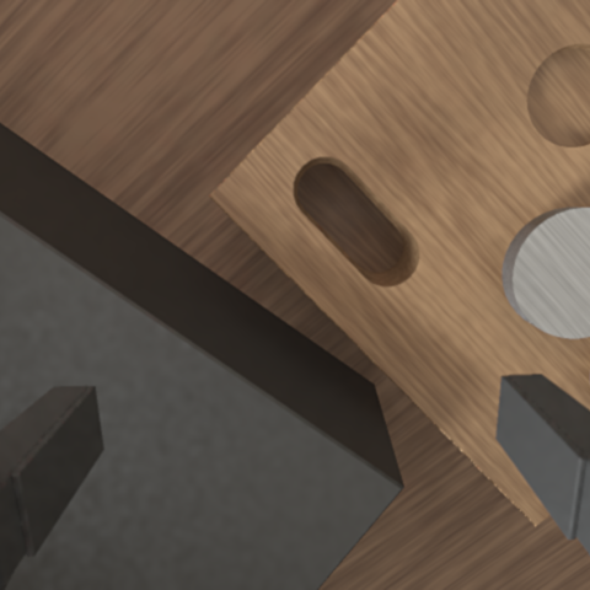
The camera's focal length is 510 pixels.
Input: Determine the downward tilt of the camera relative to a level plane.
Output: 79 deg.
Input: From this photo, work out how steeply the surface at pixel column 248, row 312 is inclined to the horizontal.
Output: 90 deg.
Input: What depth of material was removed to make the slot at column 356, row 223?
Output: 3 cm.
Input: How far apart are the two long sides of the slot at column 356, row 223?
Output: 2 cm.
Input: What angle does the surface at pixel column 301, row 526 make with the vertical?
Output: 90 deg.
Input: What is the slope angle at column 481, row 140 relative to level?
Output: 0 deg.
